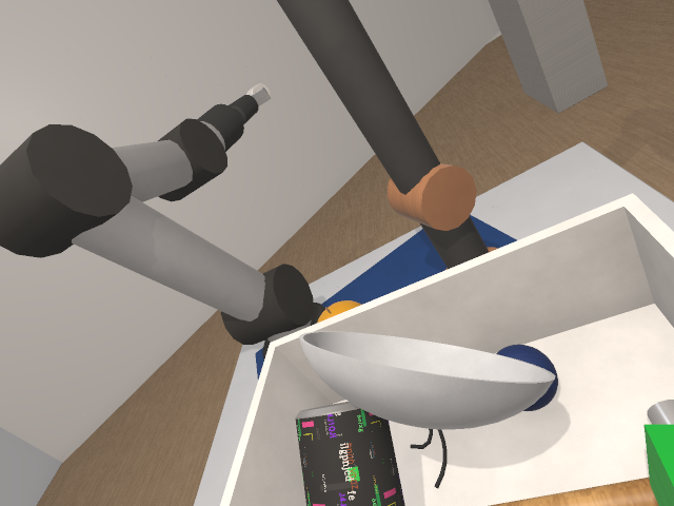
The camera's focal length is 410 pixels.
Q: which is nearer, the spot at pixel <379, 140> or the bowl seen at <423, 389>
A: The bowl seen at <423, 389>, by the look of it.
Q: Say the depth of the spot at pixel <409, 365>. No need to be exact.
A: The spot at pixel <409, 365> sits about 15 inches away.
Q: Of the spot at pixel <479, 490> and the spot at pixel <374, 456>, which lies nearer to the camera?
A: The spot at pixel <374, 456>, it seems.
